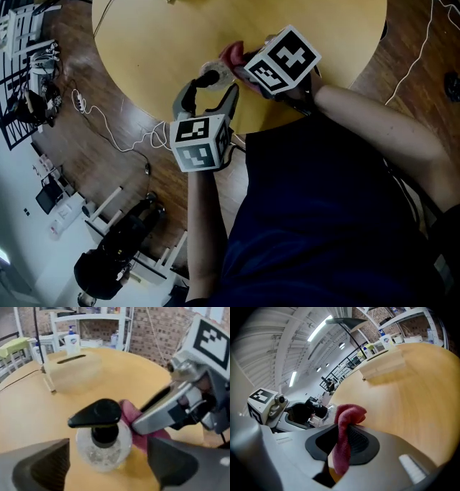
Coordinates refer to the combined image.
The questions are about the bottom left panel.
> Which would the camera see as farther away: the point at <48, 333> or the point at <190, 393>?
point at <48, 333>
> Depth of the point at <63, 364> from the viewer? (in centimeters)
32.1
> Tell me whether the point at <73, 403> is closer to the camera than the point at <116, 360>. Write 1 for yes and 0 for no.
1
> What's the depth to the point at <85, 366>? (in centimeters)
35.2
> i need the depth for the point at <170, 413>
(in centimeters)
10.6
